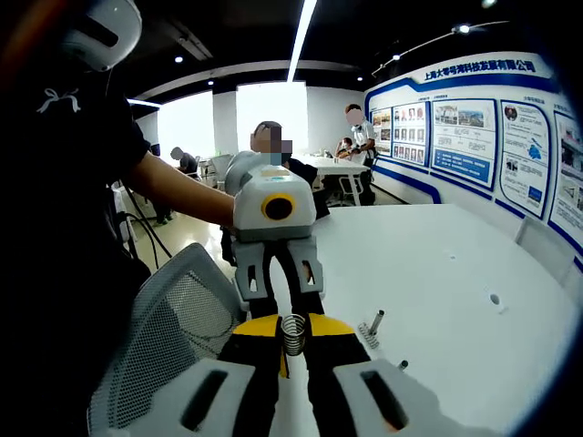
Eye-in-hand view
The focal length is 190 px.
### Estimate the real-world distance between the spot at (197, 280) and the spot at (167, 169). Measure in m. Answer in JSON.
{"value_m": 0.195}

### depth from camera for the spot at (178, 340)
Measure in m. Answer in JSON.
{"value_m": 0.204}

### What depth would a depth sensor at the camera report for the spot at (250, 95), in m? Answer in JSON.
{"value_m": 3.711}

### How far off is the spot at (408, 330) from whoever took this picture, in m? Answer in JSON.
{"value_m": 0.269}

### Tell me how far into the scene the spot at (167, 169) sits, measured from the camera. Measure in m. Answer in JSON.
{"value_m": 0.258}

### Calculate the distance from the spot at (178, 340) to the spot at (408, 330). Measure in m. Answer in JSON.
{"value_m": 0.385}

### how far away is the spot at (385, 78) from the camera in this shot
Measure in m. Answer in JSON.
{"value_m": 2.747}

